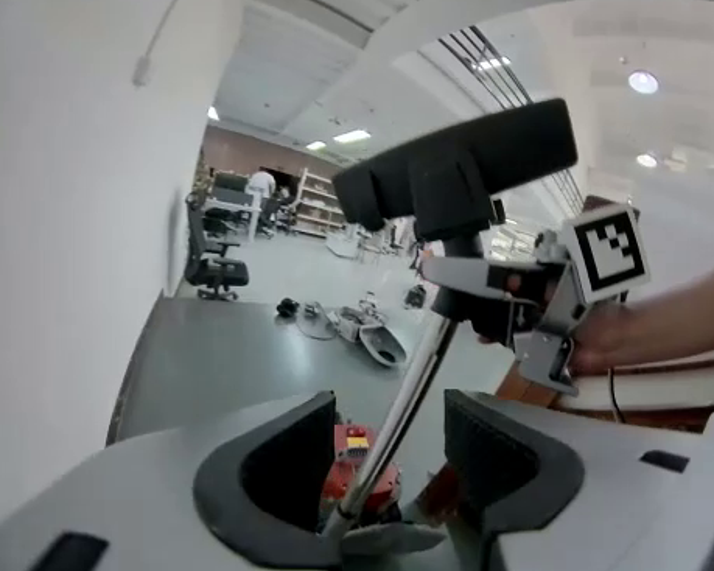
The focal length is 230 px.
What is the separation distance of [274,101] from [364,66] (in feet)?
9.667

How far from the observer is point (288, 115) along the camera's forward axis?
438.5 cm

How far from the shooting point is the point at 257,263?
3.869 m

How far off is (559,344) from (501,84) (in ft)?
13.553

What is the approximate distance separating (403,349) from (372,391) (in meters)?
0.525

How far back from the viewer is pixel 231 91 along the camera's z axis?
350.3 cm

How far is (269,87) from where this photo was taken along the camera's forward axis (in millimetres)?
3184

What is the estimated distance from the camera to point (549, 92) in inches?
123.52

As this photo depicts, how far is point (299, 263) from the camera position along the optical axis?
4574 millimetres

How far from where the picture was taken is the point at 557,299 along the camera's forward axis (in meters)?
0.144

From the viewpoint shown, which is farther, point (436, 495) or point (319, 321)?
point (319, 321)

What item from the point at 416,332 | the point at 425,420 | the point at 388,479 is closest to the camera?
the point at 388,479

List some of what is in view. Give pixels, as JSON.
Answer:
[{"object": "thin metal wand", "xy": [416, 383]}]

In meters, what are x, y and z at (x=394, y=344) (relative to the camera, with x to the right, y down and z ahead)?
(0.308, 0.503, 1.935)

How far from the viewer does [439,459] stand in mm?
1053

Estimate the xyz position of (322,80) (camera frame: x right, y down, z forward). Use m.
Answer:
(-0.565, -2.816, 2.638)

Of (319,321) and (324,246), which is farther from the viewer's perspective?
(324,246)

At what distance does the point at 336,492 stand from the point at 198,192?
228.8 cm
